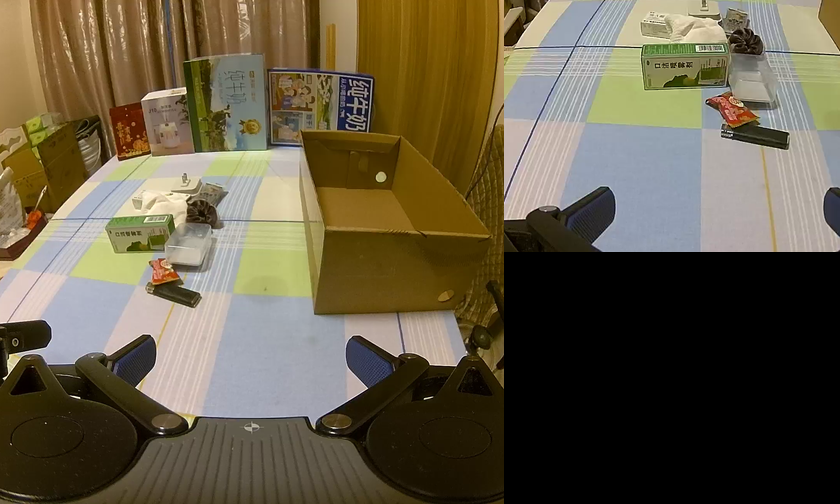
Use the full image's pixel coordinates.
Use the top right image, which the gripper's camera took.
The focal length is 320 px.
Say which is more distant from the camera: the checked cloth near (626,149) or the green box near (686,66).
green box

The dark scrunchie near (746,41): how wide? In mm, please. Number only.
55

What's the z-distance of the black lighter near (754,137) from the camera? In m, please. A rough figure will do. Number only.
0.37

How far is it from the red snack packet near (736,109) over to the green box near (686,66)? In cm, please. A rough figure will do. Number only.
9

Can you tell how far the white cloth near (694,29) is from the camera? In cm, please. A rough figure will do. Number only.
45

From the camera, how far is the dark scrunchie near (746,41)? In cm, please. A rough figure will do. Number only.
47

